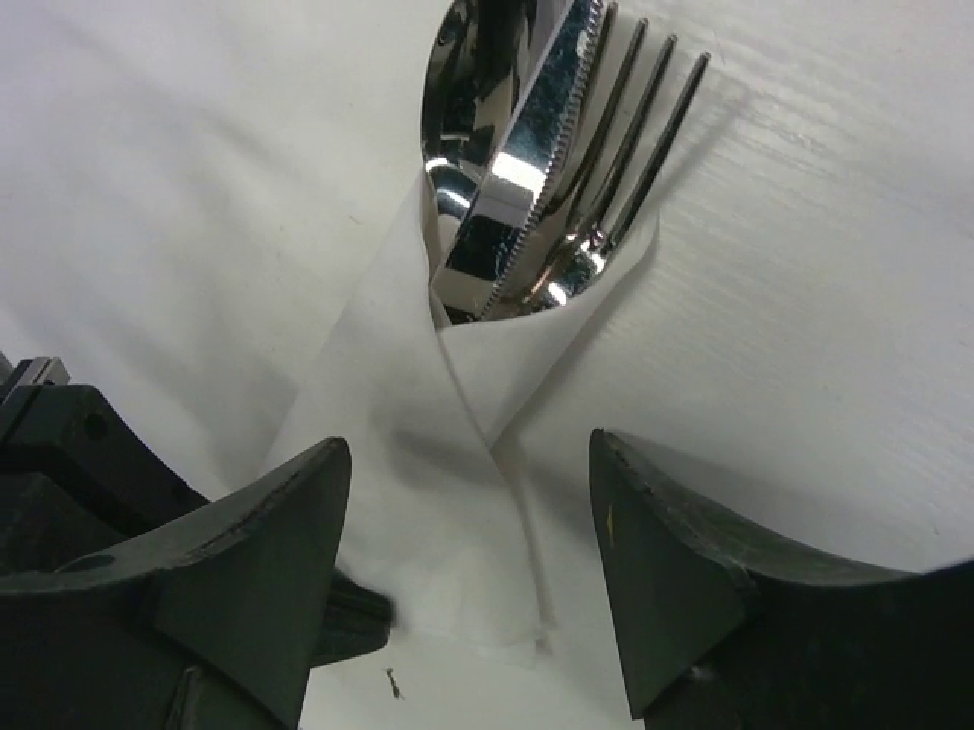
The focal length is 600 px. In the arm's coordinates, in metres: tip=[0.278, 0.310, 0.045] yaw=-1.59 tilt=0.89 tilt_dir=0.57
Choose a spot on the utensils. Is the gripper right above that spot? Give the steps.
Utensils: pixel (533, 168)
Going straight down, the gripper lands at: (502, 433)
Gap right in the image ≈ 0.018 m
Gap up in the image ≈ 0.065 m
Image right, in the arm's axes = (cos(yaw), sin(yaw)) = (cos(-1.59), sin(-1.59)) = (-0.019, -1.000)
Image up, in the arm's axes = (-sin(yaw), cos(yaw)) = (1.000, -0.019)
Move = gap right × image right + gap up × image up = 0.018 × (-0.019, -1.000) + 0.065 × (1.000, -0.019) = (0.065, -0.019) m
Target = tip + move = (0.278, 0.310) + (0.065, -0.019) = (0.343, 0.291) m
Length of the move = √(0.065² + (-0.019)²) = 0.068 m
Lined up (within 0.02 m)? 0.068 ≥ 0.02, so no
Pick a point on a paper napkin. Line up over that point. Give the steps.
Paper napkin: pixel (442, 441)
Going straight down, the gripper lands at: (502, 433)
Gap right in the image ≈ -0.020 m
Gap up in the image ≈ -0.005 m
Image right, in the arm's axes = (cos(yaw), sin(yaw)) = (cos(-1.59), sin(-1.59)) = (-0.019, -1.000)
Image up, in the arm's axes = (-sin(yaw), cos(yaw)) = (1.000, -0.019)
Move = gap right × image right + gap up × image up = -0.020 × (-0.019, -1.000) + (-0.005) × (1.000, -0.019) = (-0.005, 0.020) m
Target = tip + move = (0.278, 0.310) + (-0.005, 0.020) = (0.273, 0.330) m
Length of the move = √((-0.005)² + 0.020²) = 0.021 m
Lined up before the move (within 0.02 m)? 0.021 ≥ 0.02, so no
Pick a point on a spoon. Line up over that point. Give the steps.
Spoon: pixel (464, 76)
Going straight down, the gripper lands at: (502, 433)
Gap right in the image ≈ -0.001 m
Gap up in the image ≈ 0.087 m
Image right, in the arm's axes = (cos(yaw), sin(yaw)) = (cos(-1.59), sin(-1.59)) = (-0.019, -1.000)
Image up, in the arm's axes = (-sin(yaw), cos(yaw)) = (1.000, -0.019)
Move = gap right × image right + gap up × image up = -0.001 × (-0.019, -1.000) + 0.087 × (1.000, -0.019) = (0.087, -0.001) m
Target = tip + move = (0.278, 0.310) + (0.087, -0.001) = (0.365, 0.309) m
Length of the move = √(0.087² + (-0.001)²) = 0.087 m
Lined up before the move (within 0.02 m)? 0.087 ≥ 0.02, so no
